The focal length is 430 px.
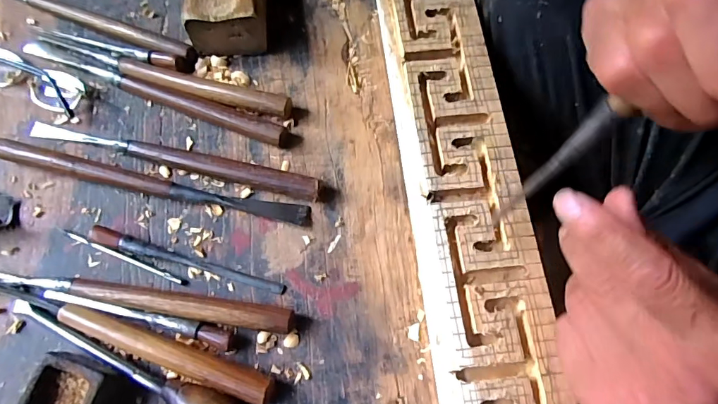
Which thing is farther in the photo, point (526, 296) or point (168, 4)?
point (168, 4)

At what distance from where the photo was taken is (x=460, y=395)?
270 millimetres

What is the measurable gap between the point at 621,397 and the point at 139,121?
390mm

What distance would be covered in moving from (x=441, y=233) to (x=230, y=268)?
160 mm

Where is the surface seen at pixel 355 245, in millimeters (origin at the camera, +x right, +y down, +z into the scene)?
(-2, 33, 333)

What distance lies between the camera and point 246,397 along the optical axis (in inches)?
11.17

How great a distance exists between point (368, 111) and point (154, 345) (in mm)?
241

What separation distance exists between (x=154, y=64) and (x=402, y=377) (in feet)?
1.077

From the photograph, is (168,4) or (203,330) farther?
(168,4)

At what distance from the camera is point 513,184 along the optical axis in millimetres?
318

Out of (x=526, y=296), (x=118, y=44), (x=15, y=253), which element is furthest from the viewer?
(x=118, y=44)

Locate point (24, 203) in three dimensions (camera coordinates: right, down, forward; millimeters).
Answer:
(-267, 1, 347)

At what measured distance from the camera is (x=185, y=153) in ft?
1.140

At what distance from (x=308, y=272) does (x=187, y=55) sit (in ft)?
0.720

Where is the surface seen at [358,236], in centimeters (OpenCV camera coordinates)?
(0.0, 2.6, 33.5)

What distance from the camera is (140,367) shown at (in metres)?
0.299

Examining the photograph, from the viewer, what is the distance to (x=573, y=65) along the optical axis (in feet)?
1.138

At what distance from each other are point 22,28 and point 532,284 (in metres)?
0.494

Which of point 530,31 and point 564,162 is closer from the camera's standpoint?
point 564,162

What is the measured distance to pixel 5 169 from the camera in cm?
35.4

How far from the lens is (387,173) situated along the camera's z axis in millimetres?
354

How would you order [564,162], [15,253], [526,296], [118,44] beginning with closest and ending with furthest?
1. [564,162]
2. [526,296]
3. [15,253]
4. [118,44]

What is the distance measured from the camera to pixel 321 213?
0.343 m
